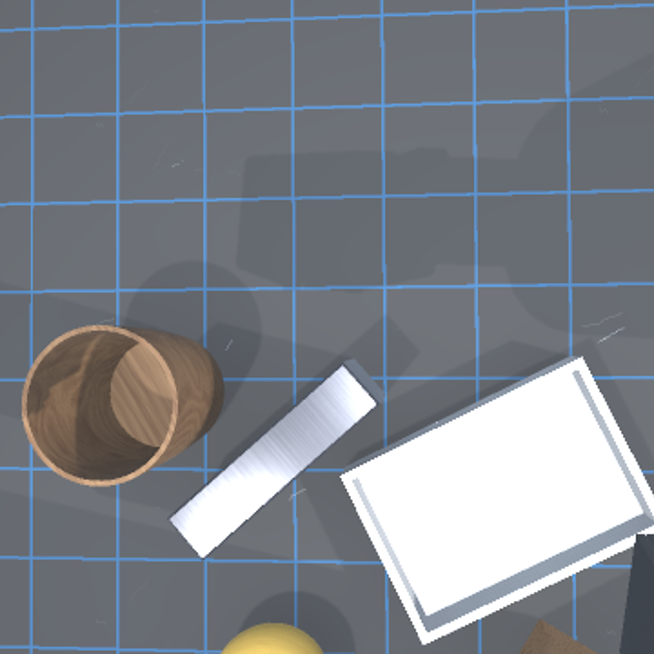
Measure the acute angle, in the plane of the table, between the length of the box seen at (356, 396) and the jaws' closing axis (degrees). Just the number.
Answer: 43
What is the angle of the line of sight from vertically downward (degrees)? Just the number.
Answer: 7
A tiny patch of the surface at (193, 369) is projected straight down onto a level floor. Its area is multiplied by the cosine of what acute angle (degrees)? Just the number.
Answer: 89
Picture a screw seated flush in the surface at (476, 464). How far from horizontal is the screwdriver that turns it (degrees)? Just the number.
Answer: 90
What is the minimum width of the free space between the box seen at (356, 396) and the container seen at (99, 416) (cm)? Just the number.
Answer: 1.3
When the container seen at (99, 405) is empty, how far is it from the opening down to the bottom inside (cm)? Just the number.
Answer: 5.2
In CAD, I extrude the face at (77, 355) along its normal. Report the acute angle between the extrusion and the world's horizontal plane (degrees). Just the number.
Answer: 1
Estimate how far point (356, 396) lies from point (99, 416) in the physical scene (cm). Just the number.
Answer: 9.3
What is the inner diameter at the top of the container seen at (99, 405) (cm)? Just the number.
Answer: 4.2
